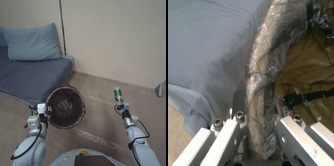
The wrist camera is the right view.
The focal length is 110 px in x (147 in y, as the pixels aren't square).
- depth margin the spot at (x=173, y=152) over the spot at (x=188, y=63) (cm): 14.2
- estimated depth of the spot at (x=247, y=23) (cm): 46.5
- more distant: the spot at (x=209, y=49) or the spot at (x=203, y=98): spot at (x=209, y=49)
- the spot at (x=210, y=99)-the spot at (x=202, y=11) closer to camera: spot at (x=210, y=99)
